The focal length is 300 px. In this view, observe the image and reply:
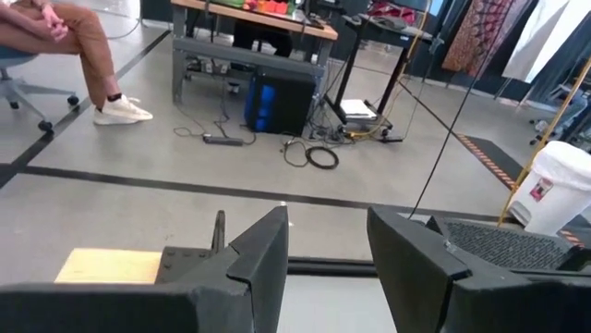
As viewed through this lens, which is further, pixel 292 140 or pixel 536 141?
pixel 536 141

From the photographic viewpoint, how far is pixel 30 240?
124.9 centimetres

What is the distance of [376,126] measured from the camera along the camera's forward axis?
288.7cm

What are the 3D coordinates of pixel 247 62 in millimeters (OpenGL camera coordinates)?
(-394, 827, -2313)

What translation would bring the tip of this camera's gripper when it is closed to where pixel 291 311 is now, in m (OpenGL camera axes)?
(-0.019, -0.164, -0.276)

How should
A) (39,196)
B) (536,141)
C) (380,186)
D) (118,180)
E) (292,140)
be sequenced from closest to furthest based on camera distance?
(39,196) < (118,180) < (380,186) < (292,140) < (536,141)

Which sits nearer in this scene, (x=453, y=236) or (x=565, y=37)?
(x=453, y=236)

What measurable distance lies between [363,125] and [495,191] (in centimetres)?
129.1

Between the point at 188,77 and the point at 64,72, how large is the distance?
0.99 metres

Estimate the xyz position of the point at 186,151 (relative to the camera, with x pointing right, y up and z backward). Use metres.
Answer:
(-0.747, 0.123, -2.012)

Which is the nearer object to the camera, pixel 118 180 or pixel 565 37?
pixel 118 180

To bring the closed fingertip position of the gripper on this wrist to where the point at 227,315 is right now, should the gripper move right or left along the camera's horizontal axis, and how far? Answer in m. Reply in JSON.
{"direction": "left", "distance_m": 0.022}

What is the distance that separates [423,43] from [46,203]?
8.945ft

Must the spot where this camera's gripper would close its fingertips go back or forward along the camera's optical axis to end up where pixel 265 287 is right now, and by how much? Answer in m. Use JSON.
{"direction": "back", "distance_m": 0.037}

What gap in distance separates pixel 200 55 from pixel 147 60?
1.13 meters

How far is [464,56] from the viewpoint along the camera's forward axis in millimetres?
4989

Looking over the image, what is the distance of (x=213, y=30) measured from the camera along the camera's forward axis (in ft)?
7.49

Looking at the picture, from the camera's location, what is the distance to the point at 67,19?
62.85 inches

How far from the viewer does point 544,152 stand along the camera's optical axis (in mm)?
2090

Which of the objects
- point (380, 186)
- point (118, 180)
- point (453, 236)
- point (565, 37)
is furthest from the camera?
point (565, 37)

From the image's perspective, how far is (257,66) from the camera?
7.561 feet

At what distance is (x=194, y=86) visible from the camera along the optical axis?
2.85 metres

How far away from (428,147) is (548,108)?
146.64 inches

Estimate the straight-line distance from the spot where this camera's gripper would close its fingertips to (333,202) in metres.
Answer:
1.86

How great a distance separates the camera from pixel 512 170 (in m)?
3.02

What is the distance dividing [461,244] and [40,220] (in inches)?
68.98

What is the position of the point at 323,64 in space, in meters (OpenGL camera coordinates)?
(0.213, 0.871, -2.479)
